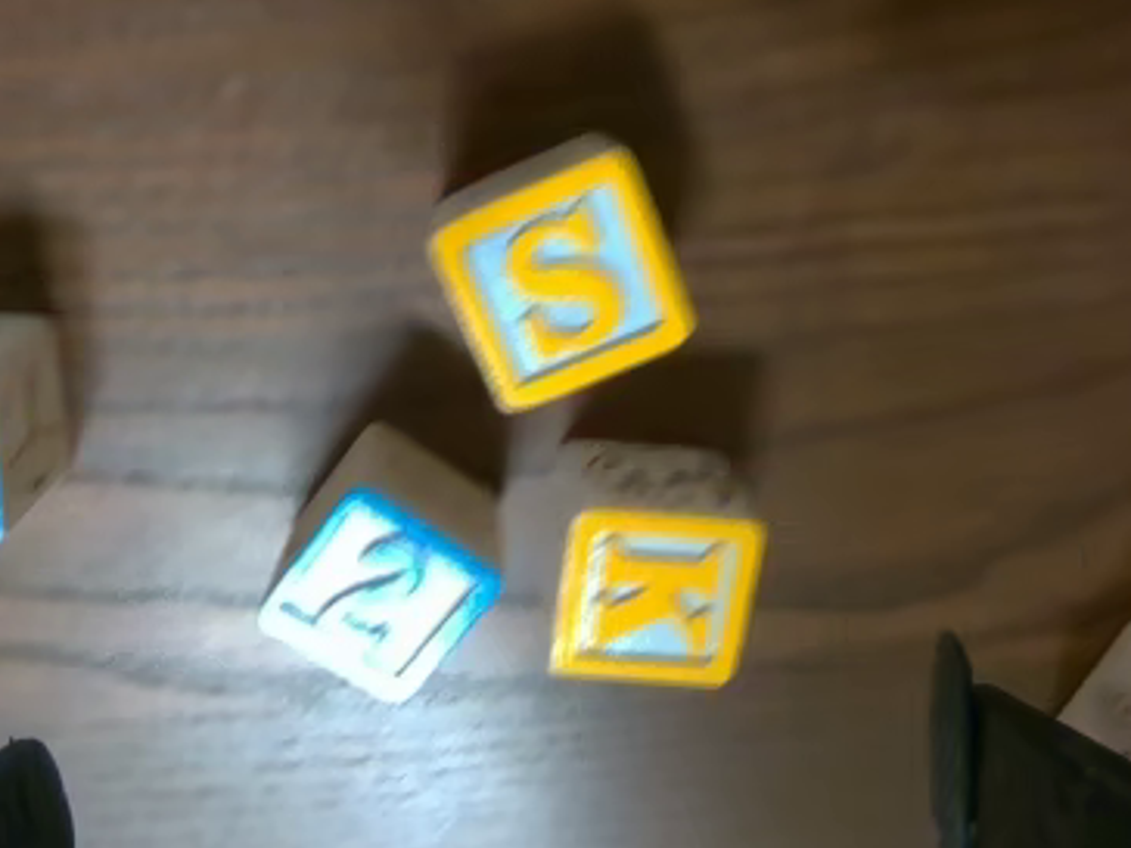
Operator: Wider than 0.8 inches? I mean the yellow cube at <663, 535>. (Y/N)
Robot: Y
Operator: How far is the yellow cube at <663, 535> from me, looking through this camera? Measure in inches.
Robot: 6 inches
